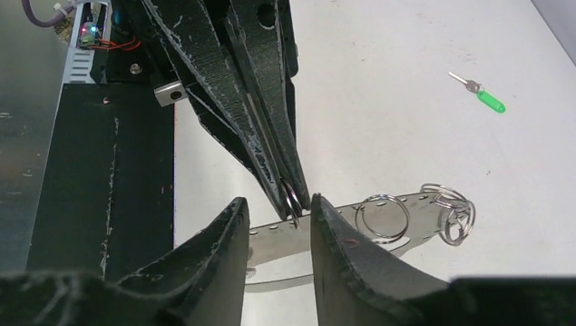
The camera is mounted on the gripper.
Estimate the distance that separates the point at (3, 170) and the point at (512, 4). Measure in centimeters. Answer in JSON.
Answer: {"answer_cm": 88}
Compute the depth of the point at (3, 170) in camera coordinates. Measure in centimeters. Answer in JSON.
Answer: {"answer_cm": 38}
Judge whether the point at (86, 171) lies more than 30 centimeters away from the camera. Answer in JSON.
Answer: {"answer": true}
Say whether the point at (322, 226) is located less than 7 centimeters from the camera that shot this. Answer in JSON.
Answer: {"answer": false}
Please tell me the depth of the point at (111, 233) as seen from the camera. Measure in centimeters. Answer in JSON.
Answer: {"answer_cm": 38}
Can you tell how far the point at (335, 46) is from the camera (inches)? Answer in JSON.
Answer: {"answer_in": 23}
